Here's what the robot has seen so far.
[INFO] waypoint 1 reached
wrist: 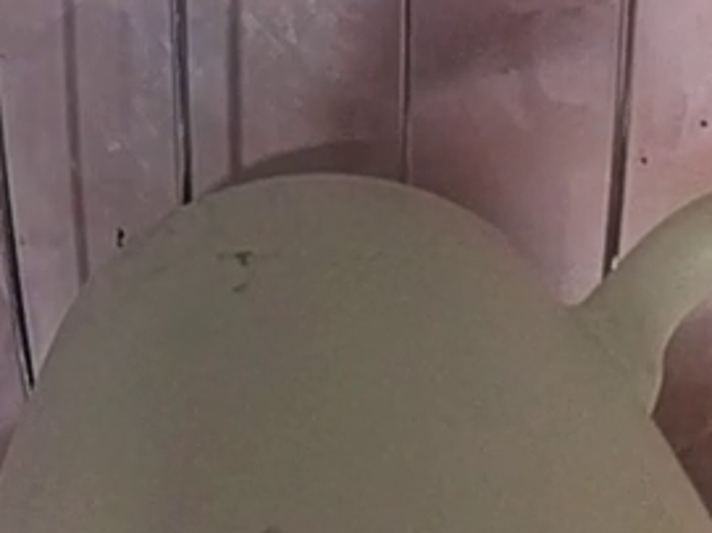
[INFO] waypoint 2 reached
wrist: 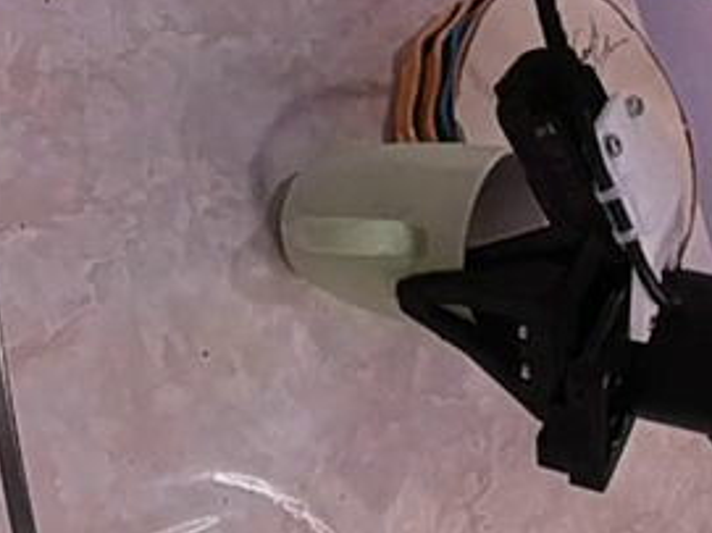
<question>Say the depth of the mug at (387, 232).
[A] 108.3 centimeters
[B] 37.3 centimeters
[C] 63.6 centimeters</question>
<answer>[B] 37.3 centimeters</answer>
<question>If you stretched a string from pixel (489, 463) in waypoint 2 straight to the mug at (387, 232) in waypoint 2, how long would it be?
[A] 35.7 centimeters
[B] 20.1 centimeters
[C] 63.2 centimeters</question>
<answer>[B] 20.1 centimeters</answer>
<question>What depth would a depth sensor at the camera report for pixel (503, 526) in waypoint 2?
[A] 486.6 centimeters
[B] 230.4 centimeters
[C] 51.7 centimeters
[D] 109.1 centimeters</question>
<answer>[C] 51.7 centimeters</answer>
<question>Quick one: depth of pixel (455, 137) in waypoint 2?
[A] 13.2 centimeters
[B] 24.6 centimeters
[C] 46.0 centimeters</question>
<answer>[C] 46.0 centimeters</answer>
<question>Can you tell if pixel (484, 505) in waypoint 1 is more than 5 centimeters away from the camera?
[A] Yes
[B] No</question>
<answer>[A] Yes</answer>
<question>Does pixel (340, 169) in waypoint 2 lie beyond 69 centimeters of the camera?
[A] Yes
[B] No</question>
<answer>[B] No</answer>
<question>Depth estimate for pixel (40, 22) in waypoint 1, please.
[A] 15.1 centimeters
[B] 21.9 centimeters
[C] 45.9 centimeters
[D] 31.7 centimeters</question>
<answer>[A] 15.1 centimeters</answer>
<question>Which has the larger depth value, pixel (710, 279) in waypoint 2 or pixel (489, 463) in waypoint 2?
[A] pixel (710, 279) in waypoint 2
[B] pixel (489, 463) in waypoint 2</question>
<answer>[B] pixel (489, 463) in waypoint 2</answer>
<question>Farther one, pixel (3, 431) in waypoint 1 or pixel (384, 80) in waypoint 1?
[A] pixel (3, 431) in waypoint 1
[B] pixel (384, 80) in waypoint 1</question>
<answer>[A] pixel (3, 431) in waypoint 1</answer>
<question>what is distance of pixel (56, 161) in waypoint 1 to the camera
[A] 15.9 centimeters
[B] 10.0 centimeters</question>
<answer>[A] 15.9 centimeters</answer>
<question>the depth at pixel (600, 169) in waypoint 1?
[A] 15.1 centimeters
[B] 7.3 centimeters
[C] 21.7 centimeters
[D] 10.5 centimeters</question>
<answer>[A] 15.1 centimeters</answer>
